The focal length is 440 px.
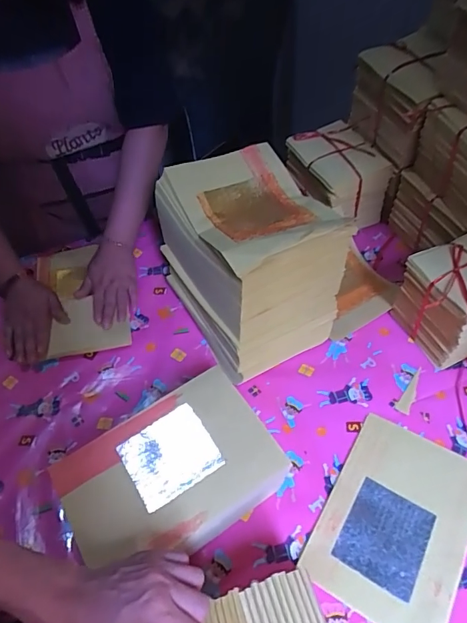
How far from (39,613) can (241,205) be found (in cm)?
47.1

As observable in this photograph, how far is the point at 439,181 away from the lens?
683 millimetres

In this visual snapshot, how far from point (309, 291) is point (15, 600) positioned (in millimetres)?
433

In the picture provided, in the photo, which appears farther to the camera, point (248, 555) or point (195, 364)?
point (195, 364)

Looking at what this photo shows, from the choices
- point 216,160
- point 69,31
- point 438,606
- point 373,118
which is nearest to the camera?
point 438,606

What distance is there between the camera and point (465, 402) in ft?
2.038

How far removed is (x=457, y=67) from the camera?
2.034ft

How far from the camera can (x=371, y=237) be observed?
827mm

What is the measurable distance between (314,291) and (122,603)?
0.398 m

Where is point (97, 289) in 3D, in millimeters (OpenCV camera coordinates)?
(-232, -37, 755)

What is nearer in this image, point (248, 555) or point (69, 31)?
point (248, 555)

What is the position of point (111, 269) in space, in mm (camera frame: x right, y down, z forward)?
(-206, -70, 751)

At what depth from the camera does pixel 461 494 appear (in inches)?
21.53

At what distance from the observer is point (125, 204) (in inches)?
33.82

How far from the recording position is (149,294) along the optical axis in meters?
0.768

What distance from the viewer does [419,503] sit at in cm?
54.5

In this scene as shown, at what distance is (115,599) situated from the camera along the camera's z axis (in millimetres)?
349

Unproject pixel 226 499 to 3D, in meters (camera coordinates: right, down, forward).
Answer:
(-0.008, 0.203, 0.481)

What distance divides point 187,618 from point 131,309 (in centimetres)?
48.2

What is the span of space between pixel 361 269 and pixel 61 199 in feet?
1.822

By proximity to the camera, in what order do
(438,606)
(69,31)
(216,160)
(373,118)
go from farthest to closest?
(373,118)
(69,31)
(216,160)
(438,606)

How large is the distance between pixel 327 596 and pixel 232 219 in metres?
0.454

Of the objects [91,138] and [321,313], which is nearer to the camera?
[321,313]
